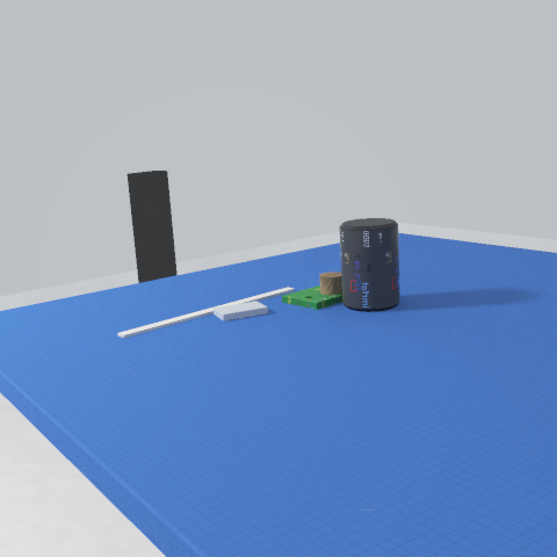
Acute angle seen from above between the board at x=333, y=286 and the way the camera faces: 48°
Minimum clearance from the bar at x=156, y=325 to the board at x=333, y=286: 3 centimetres
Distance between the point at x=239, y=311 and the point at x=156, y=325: 11 centimetres
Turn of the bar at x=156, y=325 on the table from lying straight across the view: 42°
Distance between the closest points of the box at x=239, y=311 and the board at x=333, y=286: 4 centimetres
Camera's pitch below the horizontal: 13°
